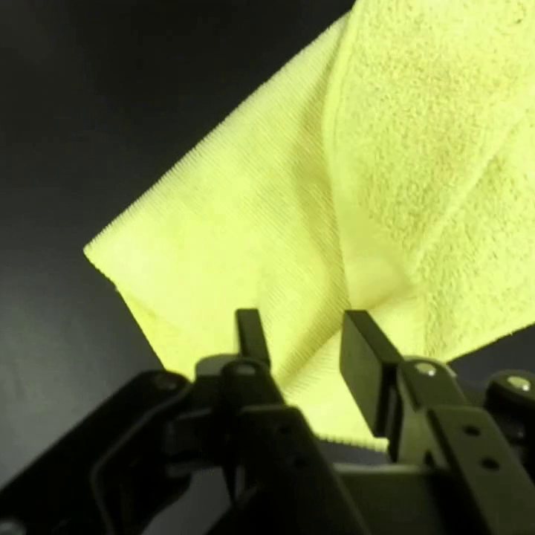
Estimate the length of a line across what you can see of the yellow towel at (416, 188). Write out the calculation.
Real size: about 15.3 cm
Edge pixels: (322, 34), (506, 334)
Apparent size = sqrt((506 - 322)^2 + (334 - 34)^2) = 352 px
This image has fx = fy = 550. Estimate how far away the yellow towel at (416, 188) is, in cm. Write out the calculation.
Distance from the camera = focal length * real size / apparent size = 550 * 15.3 / 352 = 23.9 cm
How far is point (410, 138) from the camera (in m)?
0.228
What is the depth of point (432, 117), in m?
0.226
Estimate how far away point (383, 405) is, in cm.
13.6
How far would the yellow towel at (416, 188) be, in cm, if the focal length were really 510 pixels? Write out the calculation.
Distance from the camera = focal length * real size / apparent size = 510 * 15.3 / 352 = 22.2 cm
